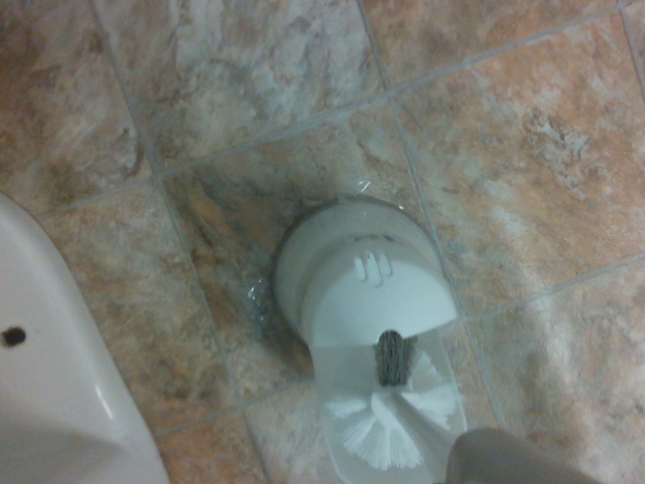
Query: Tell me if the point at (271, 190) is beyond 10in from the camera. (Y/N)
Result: Y
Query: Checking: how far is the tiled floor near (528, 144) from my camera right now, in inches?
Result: 19.0in
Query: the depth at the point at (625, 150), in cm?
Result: 48.5cm
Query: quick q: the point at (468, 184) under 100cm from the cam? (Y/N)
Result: Y
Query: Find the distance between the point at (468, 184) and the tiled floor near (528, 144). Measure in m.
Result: 0.052m
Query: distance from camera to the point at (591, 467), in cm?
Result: 49.7cm
